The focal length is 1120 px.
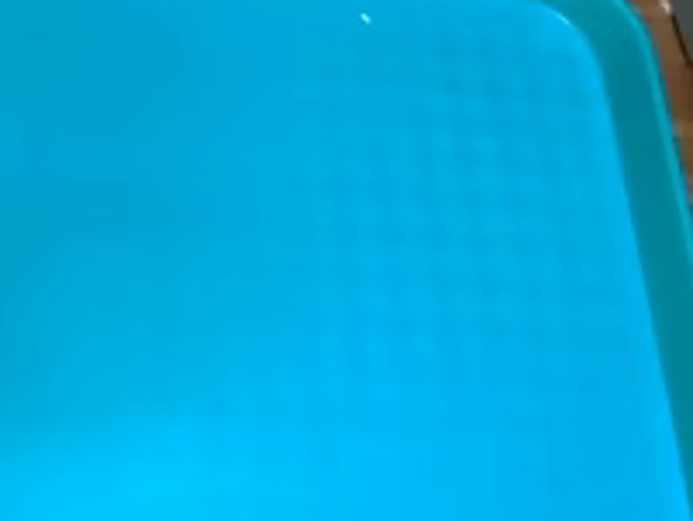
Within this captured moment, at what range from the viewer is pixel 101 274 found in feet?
1.251

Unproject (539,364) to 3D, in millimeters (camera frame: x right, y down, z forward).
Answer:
(67, 38, 433)

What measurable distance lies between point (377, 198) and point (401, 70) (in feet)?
0.202

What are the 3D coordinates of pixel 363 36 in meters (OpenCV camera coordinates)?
(0.004, -0.090, 0.470)

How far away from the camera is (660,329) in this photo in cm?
45.8

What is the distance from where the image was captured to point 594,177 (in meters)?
0.480

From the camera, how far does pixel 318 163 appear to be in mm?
435

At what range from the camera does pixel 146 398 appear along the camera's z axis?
0.369 m

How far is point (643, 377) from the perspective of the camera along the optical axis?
44.7cm

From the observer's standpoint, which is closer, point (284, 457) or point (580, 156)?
point (284, 457)

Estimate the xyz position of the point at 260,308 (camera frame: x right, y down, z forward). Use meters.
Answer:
(-0.031, 0.017, 0.399)

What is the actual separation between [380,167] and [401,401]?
0.094 meters

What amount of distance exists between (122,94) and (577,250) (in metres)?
0.184

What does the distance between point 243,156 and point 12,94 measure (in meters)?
0.089

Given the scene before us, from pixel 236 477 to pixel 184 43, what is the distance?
0.564 feet

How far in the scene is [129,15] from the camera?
0.433 meters

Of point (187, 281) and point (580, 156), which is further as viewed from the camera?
point (580, 156)

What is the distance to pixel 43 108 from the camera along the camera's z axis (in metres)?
0.400

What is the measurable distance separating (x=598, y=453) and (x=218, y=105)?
0.610 feet

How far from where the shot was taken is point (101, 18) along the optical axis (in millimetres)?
427
